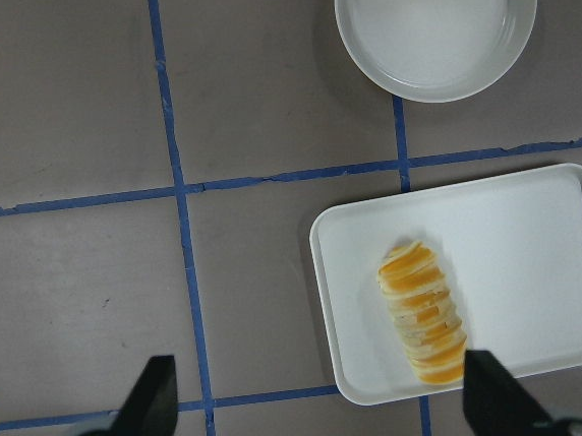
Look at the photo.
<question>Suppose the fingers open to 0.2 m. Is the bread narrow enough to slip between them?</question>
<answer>Yes</answer>
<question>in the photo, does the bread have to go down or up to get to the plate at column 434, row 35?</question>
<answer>Up</answer>
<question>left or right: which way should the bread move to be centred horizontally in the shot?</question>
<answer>Left</answer>
